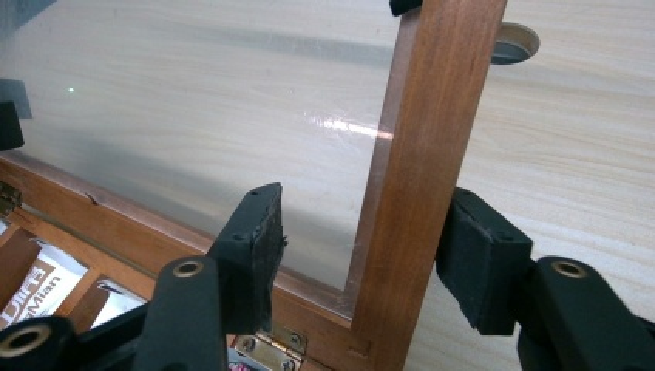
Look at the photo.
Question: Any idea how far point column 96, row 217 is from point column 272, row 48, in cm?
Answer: 20.1 centimeters

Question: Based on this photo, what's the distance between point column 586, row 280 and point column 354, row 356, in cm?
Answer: 5.7 centimeters

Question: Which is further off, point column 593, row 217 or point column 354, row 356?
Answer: point column 593, row 217

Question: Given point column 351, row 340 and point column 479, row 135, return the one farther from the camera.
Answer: point column 479, row 135

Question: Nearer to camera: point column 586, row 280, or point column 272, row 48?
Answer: point column 586, row 280

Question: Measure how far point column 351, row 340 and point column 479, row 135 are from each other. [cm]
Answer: 16.2 centimeters

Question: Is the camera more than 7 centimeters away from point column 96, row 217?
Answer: yes

